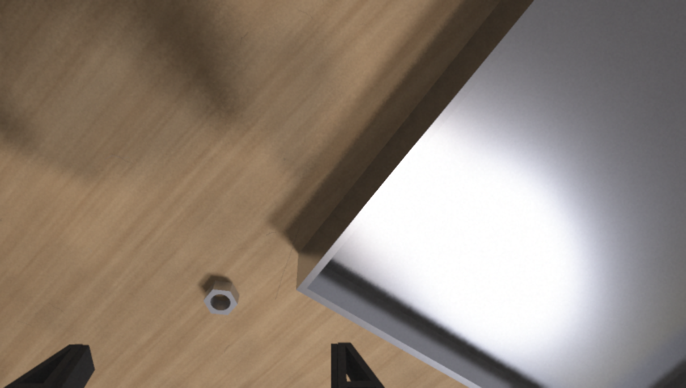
camera depth of point (564, 255): 22 cm.
depth at the nut at pixel (222, 305): 23 cm.
point (658, 71) range from camera: 19 cm.
nearer to lens (point (605, 16) / point (205, 277)): Point (605, 16).
the tray at pixel (529, 206) depth: 21 cm.
